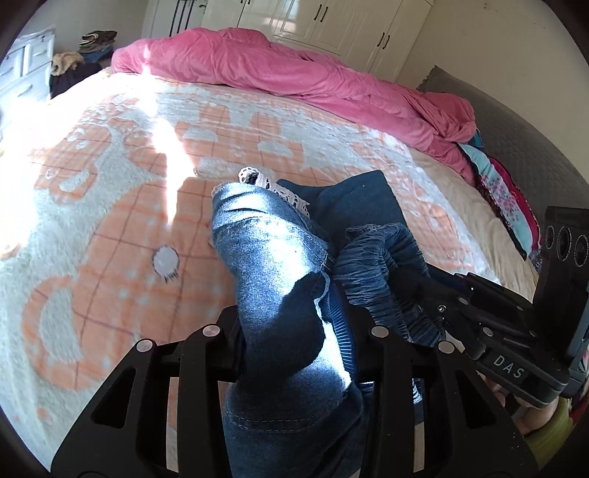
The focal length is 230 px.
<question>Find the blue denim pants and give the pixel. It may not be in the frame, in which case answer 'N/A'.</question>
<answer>(272, 264)</answer>
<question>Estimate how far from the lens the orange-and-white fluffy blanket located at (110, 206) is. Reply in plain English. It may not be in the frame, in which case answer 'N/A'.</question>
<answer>I'd estimate 7.2 inches.</answer>
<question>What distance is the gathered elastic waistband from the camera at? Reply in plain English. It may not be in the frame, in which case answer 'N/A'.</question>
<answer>That's 5.1 inches.</answer>
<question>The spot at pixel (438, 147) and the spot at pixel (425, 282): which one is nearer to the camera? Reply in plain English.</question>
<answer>Pretty sure it's the spot at pixel (425, 282).</answer>
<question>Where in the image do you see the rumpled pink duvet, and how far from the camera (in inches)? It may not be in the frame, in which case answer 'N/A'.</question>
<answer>(295, 73), 23.2 inches</answer>
